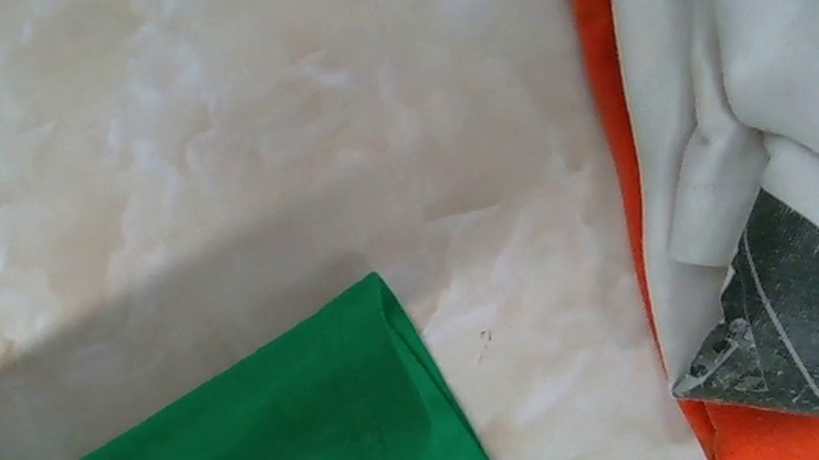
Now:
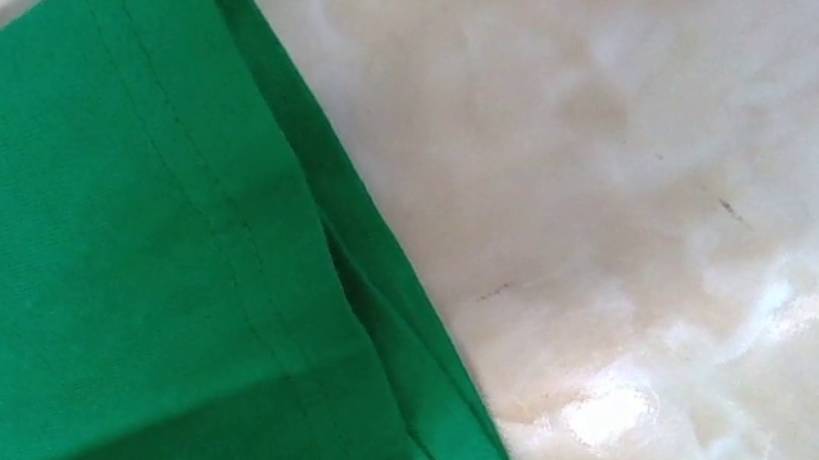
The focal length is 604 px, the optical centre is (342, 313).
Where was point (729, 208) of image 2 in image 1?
out of view
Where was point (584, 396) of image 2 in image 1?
out of view
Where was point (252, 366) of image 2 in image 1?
out of view
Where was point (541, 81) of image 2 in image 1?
out of view
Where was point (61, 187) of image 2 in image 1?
out of view
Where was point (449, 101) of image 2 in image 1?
out of view
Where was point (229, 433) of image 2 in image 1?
out of view
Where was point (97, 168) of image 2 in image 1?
out of view
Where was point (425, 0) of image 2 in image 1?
out of view
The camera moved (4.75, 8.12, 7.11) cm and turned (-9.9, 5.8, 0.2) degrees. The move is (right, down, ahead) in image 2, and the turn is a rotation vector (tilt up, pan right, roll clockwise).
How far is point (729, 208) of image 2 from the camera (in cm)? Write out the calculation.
In image 1: out of view, so can't triangulate
Depth by eye ≈ 12.2 cm
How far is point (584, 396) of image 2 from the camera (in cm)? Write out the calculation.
In image 1: out of view, so can't triangulate
Depth by eye ≈ 13.1 cm
